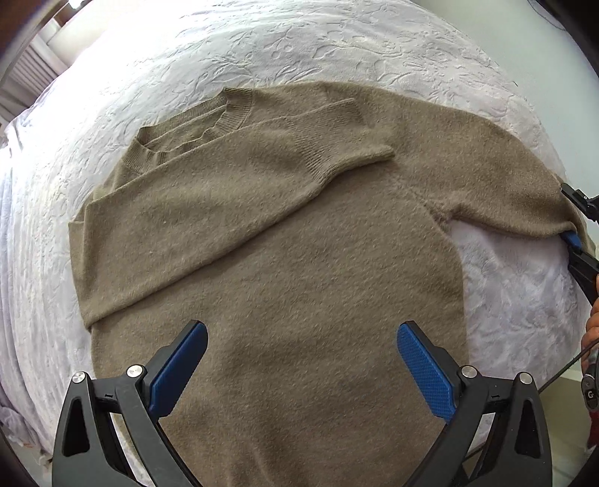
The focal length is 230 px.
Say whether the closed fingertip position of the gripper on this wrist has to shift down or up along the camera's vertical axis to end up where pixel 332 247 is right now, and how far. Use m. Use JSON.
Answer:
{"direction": "up", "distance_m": 0.039}

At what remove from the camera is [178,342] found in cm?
8.3

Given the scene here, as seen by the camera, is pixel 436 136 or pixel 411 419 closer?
pixel 411 419

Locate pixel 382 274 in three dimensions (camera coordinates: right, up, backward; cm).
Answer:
(6.1, -1.6, -16.7)

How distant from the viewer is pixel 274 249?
0.18 metres

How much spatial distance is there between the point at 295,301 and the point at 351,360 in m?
0.06

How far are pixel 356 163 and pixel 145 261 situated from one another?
0.22 meters

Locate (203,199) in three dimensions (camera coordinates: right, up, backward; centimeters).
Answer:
(-9.1, 4.9, -19.6)

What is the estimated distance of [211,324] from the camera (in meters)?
0.17

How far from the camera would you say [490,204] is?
15.9cm

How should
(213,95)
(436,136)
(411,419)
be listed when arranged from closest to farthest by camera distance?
1. (411,419)
2. (436,136)
3. (213,95)

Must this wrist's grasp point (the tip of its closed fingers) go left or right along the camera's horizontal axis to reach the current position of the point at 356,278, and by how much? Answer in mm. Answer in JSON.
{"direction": "right", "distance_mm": 41}

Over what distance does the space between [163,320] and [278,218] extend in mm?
141

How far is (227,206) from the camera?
7.57 inches

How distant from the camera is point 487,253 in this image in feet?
0.52

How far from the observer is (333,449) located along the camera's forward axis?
143mm

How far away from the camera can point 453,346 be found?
5.83 inches

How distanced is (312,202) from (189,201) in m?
0.12

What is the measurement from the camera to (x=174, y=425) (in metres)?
0.15

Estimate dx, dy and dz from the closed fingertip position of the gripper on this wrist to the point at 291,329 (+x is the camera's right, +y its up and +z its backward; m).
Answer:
(-0.007, -0.022, -0.035)

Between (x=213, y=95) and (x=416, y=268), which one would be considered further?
(x=213, y=95)

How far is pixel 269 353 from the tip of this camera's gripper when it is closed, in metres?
0.06

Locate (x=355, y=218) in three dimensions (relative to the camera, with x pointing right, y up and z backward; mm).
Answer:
(43, 28, -179)

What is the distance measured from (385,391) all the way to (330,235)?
0.13m

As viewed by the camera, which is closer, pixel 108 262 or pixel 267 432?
pixel 267 432

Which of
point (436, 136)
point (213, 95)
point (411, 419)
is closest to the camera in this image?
point (411, 419)

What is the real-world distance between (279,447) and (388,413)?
98mm
